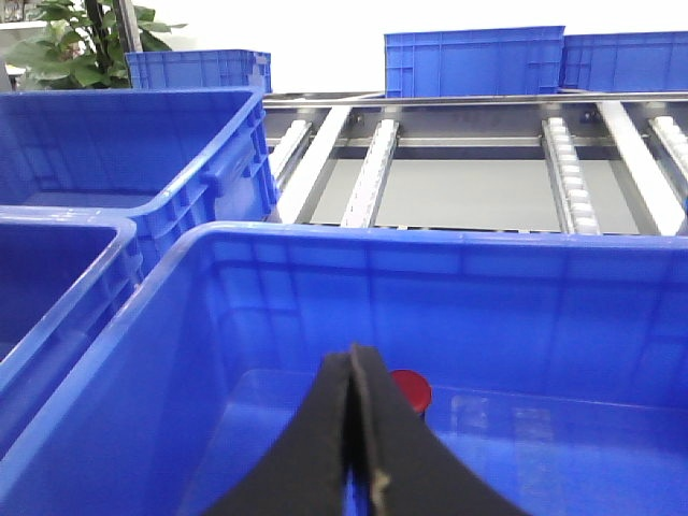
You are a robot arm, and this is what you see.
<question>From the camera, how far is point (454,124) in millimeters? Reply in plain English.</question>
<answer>1035 millimeters, roughly.</answer>
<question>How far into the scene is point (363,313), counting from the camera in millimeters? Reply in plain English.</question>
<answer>Somewhere near 435 millimeters.</answer>
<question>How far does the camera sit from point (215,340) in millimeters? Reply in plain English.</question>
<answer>Roughly 450 millimeters.</answer>
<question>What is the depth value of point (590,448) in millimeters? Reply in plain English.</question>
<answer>411 millimeters.</answer>
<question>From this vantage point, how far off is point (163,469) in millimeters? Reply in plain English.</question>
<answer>I'd say 376 millimeters.</answer>
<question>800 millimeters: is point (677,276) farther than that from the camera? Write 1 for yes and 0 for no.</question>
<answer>0</answer>
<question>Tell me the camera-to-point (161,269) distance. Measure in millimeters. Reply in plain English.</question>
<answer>The depth is 380 millimeters.</answer>
